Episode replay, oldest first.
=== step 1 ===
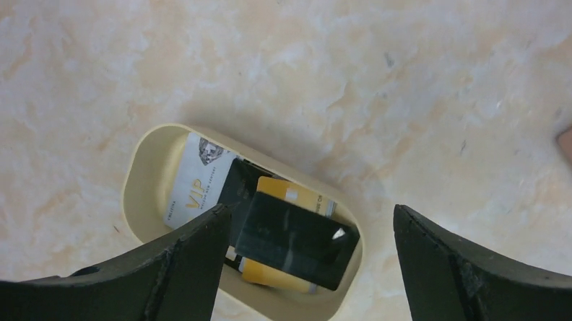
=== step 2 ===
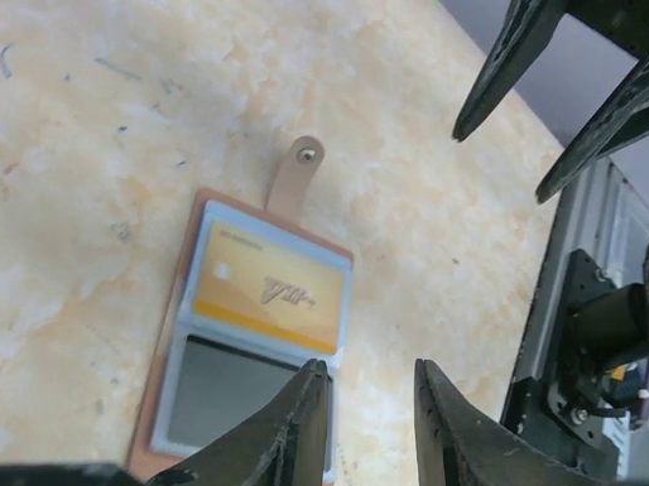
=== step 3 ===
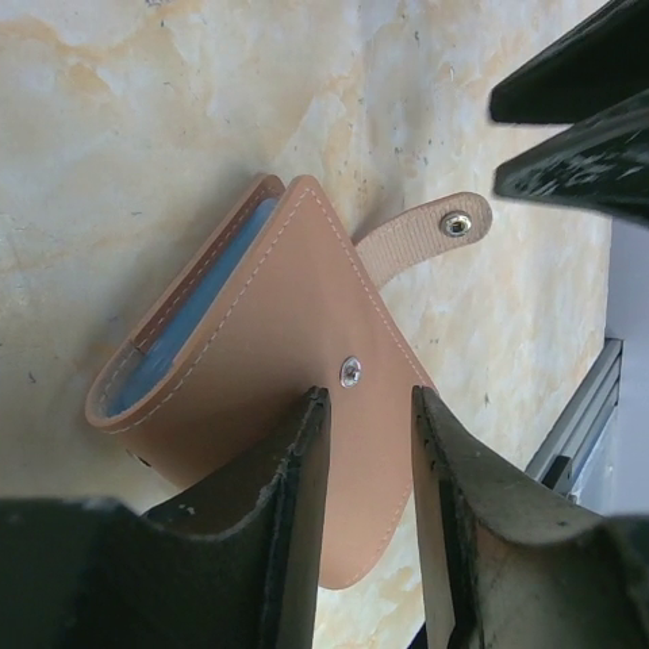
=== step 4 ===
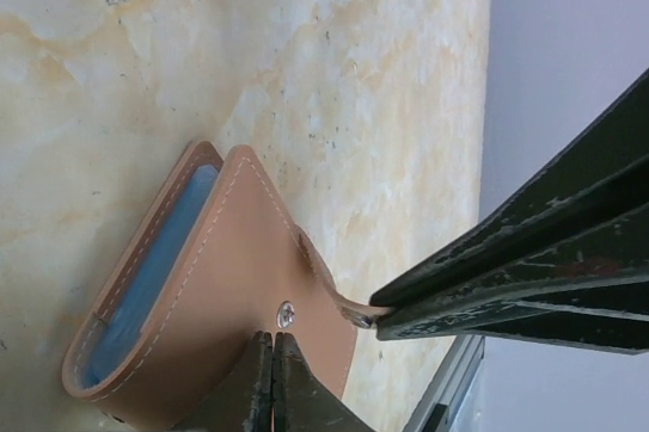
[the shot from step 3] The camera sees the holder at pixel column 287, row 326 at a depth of 5 inches.
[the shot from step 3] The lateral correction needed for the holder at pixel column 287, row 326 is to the left.
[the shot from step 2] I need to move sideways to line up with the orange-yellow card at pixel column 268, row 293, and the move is 2 inches left.
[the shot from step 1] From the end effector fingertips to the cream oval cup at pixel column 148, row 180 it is 7 inches.
